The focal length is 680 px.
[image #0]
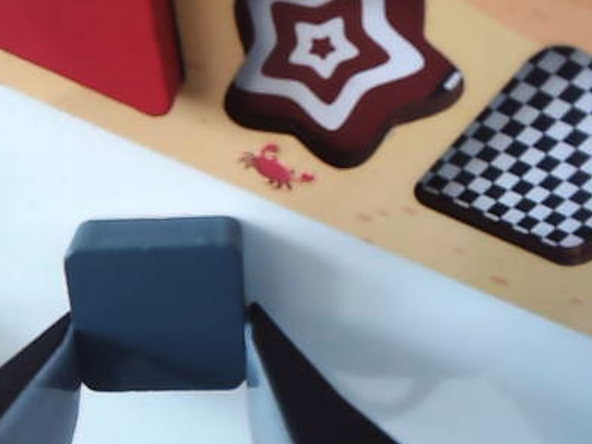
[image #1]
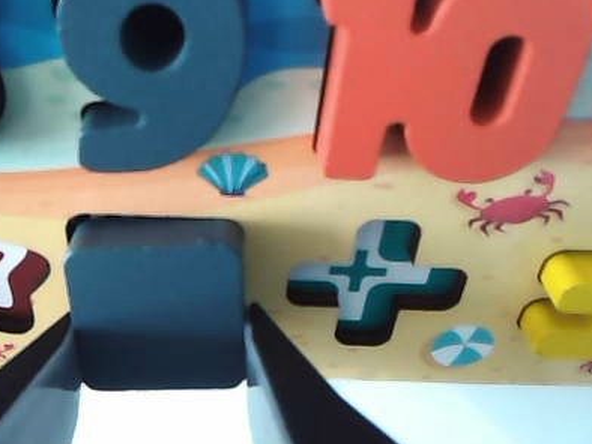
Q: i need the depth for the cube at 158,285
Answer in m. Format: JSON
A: {"value_m": 0.119}
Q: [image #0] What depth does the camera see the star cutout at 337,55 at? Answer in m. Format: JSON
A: {"value_m": 0.100}
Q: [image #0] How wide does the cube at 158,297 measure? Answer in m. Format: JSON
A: {"value_m": 0.031}
